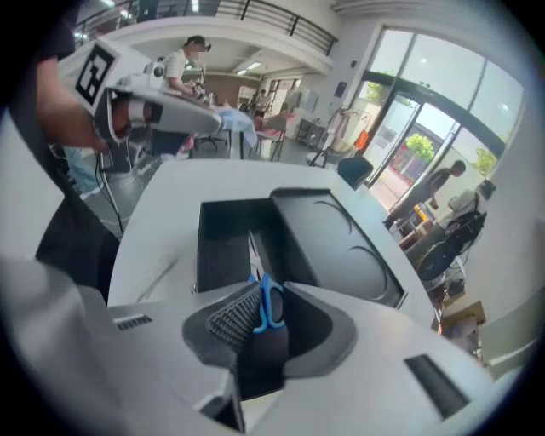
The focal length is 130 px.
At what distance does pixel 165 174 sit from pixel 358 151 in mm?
3823

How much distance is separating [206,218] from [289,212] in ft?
0.45

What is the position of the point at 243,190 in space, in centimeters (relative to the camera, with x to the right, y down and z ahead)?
(-8.4, -7.7, 33.1)

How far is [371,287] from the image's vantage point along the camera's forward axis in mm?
152

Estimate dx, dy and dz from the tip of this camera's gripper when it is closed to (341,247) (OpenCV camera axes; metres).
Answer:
(0.111, -0.009, 0.080)

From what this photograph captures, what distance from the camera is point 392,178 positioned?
2.25 meters

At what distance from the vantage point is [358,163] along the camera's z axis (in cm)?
101.8

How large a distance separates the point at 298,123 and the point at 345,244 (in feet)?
15.14

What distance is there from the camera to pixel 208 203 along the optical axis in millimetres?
186

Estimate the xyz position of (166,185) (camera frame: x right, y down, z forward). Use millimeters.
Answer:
(-285, -90, 274)

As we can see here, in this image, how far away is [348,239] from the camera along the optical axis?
0.650 feet

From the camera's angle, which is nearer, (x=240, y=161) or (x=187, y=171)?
(x=187, y=171)

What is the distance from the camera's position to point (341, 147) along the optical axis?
3.17m

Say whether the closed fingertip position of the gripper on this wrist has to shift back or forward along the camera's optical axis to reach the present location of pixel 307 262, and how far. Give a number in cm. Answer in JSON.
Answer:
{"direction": "forward", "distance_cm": 5.0}

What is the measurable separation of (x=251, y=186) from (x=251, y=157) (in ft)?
7.36

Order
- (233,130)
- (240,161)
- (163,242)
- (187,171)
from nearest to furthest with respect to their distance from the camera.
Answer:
(163,242)
(187,171)
(240,161)
(233,130)

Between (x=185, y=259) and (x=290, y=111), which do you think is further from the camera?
(x=290, y=111)

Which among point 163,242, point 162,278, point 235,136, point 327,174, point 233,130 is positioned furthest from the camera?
point 235,136

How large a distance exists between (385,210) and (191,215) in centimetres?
330.5

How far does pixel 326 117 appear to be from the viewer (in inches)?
118.88

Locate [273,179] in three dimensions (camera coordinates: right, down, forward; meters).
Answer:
(-0.003, -0.129, 0.402)

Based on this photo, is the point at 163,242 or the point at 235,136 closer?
the point at 163,242

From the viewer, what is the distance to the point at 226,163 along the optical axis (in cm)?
39.0

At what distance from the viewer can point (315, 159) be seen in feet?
4.96

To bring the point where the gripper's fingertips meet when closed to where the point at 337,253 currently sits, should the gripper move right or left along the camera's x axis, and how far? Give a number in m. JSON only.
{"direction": "right", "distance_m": 0.102}

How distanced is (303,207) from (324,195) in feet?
0.24

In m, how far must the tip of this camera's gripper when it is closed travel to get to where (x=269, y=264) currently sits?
0.11
